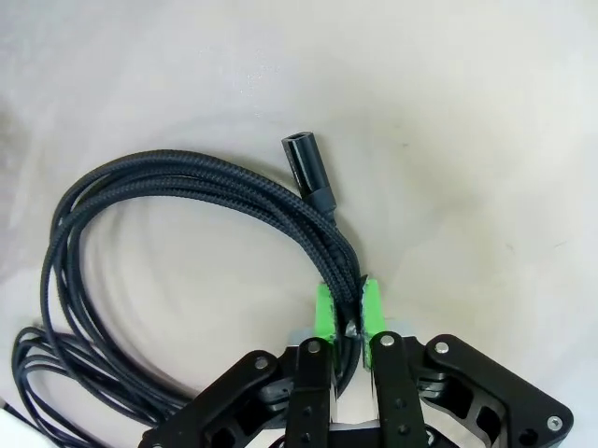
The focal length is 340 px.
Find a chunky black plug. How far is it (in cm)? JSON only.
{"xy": [306, 165], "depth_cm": 12.9}
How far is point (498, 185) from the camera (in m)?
0.14
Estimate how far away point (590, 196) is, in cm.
13.2
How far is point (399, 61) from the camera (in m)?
0.12
